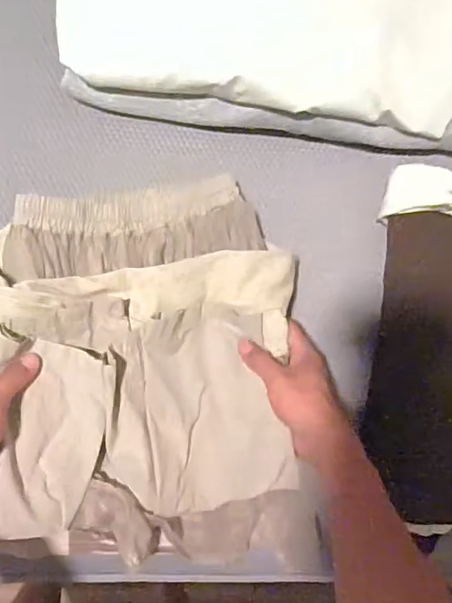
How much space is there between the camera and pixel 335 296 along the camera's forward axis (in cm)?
61.7

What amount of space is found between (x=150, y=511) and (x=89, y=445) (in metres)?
0.100

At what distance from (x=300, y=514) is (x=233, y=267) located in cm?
28.4

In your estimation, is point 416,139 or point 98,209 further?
point 416,139

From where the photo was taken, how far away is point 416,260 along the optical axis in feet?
1.985

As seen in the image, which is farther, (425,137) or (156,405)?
(425,137)

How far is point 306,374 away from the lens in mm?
487

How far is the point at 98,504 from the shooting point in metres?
0.504

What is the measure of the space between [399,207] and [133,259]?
0.291m

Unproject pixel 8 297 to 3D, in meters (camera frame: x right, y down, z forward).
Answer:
(-0.206, -0.003, 0.471)

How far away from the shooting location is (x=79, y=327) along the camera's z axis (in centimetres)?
50.6

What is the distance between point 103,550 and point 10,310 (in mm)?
281

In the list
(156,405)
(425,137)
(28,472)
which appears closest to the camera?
(28,472)

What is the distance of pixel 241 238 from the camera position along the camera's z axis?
0.541 meters

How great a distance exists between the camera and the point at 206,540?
1.865 ft

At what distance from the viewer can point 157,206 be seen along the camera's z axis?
0.554m

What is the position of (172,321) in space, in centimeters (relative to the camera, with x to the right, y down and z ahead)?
(-5.5, 2.1, 50.6)

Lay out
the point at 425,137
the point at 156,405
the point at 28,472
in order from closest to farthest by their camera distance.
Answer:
the point at 28,472, the point at 156,405, the point at 425,137

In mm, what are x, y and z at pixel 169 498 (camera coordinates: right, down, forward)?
(-59, 206, 522)

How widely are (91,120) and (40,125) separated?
6.5 centimetres

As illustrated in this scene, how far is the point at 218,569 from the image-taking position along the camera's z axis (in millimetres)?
563

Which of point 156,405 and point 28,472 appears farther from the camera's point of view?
point 156,405

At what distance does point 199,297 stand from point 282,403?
0.460ft
